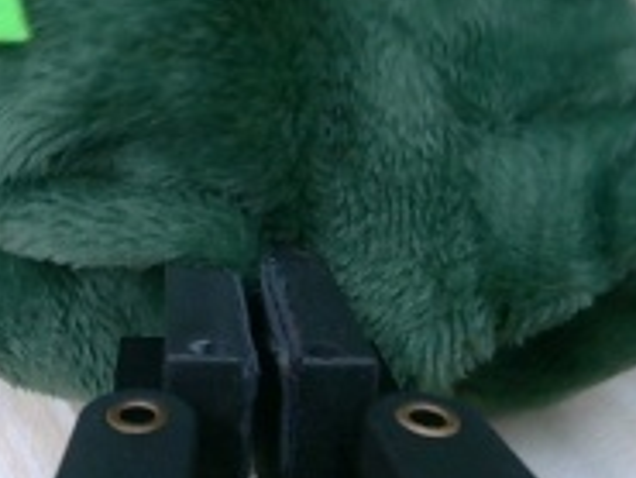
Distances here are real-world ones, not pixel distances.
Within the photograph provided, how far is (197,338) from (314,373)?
0.01 metres

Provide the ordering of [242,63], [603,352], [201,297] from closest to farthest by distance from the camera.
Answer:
[201,297] < [242,63] < [603,352]

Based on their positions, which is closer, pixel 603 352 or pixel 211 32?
pixel 211 32

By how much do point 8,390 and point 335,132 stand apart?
89 mm

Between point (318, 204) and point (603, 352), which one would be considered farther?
point (603, 352)

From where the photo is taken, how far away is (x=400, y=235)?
0.09 m

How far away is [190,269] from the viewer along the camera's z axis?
9.0cm

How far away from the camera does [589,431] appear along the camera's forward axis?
145 millimetres

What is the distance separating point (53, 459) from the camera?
13.7cm

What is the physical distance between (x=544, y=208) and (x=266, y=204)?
0.118 feet

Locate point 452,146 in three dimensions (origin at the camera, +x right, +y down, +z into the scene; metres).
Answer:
(0.018, -0.013, 0.112)

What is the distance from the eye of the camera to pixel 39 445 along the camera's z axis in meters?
0.14

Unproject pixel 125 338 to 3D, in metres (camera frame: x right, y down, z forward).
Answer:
(-0.023, 0.012, 0.087)

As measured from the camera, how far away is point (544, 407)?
145mm

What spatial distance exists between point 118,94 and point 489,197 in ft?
0.17

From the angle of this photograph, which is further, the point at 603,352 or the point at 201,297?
the point at 603,352

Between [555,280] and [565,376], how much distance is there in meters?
0.05

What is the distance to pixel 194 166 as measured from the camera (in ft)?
0.30

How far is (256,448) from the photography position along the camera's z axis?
8.4 cm

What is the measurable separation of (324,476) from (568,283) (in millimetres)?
37

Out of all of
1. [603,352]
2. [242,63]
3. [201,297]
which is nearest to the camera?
[201,297]

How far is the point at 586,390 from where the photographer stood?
0.15 meters

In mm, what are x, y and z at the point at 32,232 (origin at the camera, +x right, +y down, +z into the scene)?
(-34, -1, 86)
